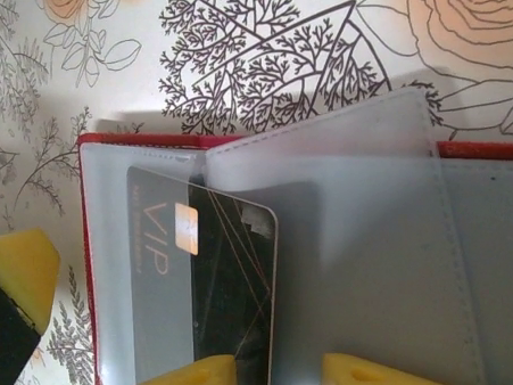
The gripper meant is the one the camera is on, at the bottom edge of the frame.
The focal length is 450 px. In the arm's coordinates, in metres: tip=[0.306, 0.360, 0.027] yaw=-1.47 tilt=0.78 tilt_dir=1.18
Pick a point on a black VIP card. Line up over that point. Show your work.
Black VIP card: at (204, 244)
Spot straight below the gripper: (300, 362)
Offset right in the image ≈ -0.026 m
Offset up in the image ≈ 0.025 m
Image right, in the arm's axes = (cos(yaw), sin(yaw)) = (cos(-1.47), sin(-1.47)) = (0.101, -0.995)
Image up, in the arm's axes = (-sin(yaw), cos(yaw)) = (0.995, 0.101)
Move = offset right * image right + offset up * image up = -0.026 * (0.101, -0.995) + 0.025 * (0.995, 0.101) = (0.022, 0.028) m
New position = tip + move = (0.306, 0.360) + (0.022, 0.028) = (0.328, 0.388) m
Distance to move = sqrt(0.022^2 + 0.028^2) = 0.036 m
Lined up already (within 0.02 m)? 0.036 >= 0.02, so no
